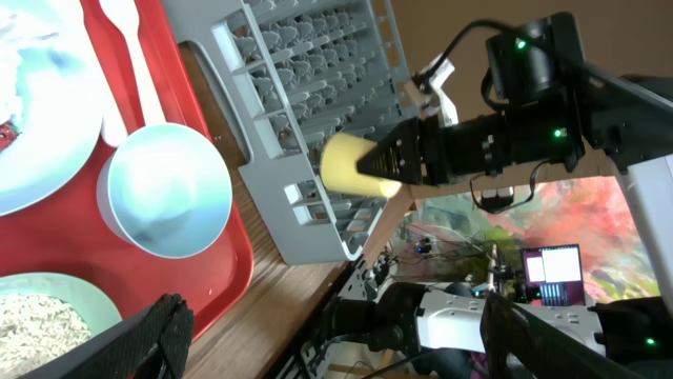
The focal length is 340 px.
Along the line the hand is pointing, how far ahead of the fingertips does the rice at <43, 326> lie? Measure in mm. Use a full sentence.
Looking down the gripper's axis, the fingertips are behind the rice at <43, 326> by 102 millimeters.
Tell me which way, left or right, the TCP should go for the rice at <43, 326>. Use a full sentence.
For alignment with the rice at <43, 326>, the direction of travel is left.
